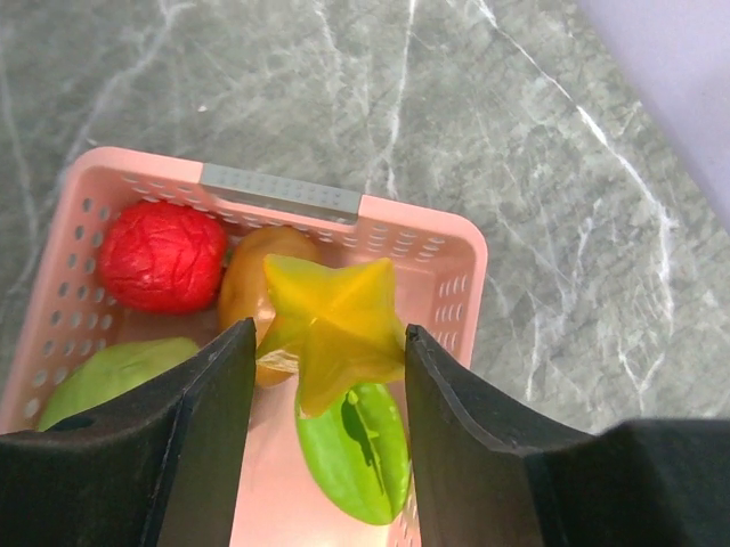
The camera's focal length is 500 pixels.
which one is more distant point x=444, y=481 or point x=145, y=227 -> point x=145, y=227
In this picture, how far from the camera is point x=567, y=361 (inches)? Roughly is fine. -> ~13 in
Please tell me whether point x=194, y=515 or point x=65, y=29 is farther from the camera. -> point x=65, y=29
